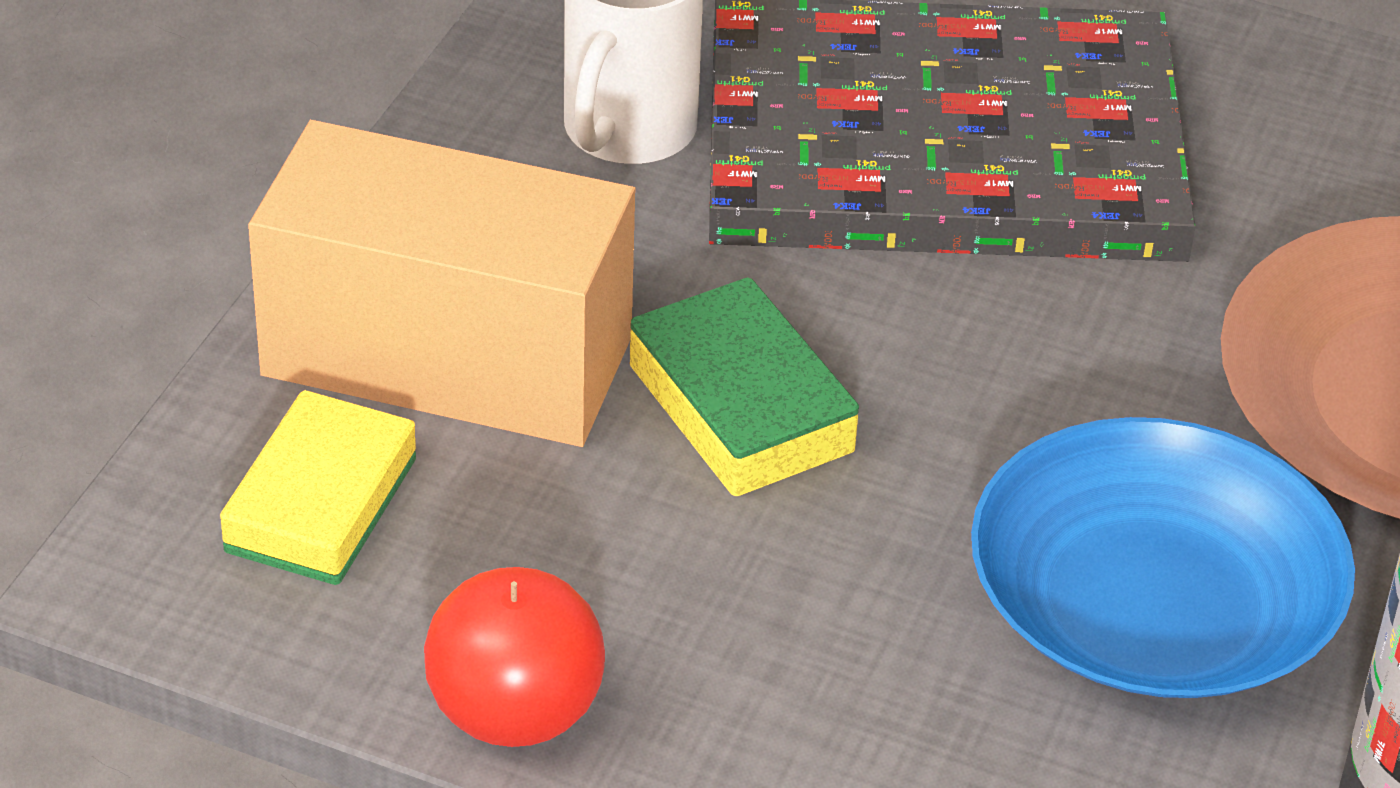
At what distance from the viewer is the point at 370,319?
5.140ft

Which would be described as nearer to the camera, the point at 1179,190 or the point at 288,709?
the point at 288,709

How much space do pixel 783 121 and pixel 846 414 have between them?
0.227 meters

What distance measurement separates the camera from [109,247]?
8.883ft

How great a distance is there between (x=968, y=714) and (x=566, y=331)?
259mm

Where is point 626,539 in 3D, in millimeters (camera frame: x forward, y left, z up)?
(1543, 34, -68)

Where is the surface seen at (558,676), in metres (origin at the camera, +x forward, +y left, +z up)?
(1.407, 0.060, -0.121)

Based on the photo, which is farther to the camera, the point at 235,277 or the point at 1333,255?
the point at 235,277

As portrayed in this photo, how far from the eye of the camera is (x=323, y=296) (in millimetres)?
1565

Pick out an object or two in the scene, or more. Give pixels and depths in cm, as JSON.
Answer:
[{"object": "box", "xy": [947, 130], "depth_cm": 173.0}]

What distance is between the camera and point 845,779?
1.442 meters

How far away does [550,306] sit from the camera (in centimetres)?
152.8

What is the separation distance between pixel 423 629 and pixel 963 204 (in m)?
0.381

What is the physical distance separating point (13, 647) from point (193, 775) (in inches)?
32.55

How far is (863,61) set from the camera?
1.770 m

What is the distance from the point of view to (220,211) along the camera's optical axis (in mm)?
2745

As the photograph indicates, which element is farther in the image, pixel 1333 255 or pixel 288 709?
pixel 1333 255

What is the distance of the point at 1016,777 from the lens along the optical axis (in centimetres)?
144.7
